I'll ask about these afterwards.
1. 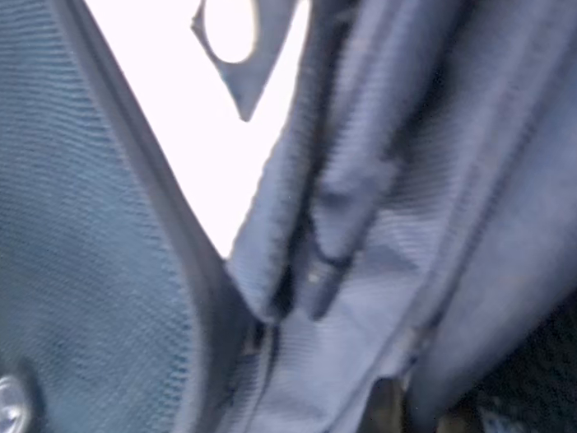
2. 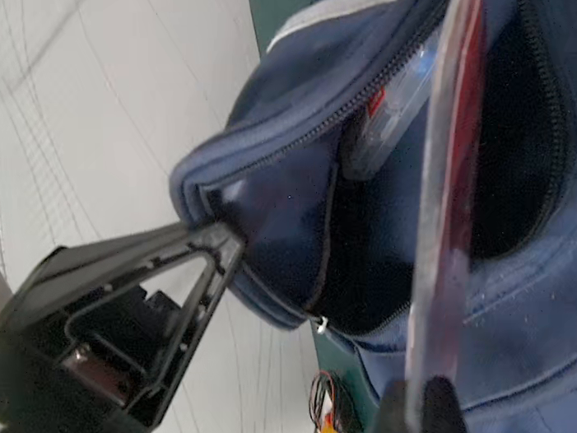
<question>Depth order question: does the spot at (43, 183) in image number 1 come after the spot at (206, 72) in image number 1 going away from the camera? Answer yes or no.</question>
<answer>Yes</answer>
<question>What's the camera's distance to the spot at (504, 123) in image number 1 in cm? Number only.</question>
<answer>6.8</answer>
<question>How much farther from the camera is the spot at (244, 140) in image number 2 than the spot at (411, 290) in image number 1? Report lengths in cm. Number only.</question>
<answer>9.7</answer>
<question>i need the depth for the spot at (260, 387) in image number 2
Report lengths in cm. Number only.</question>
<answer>84.1</answer>
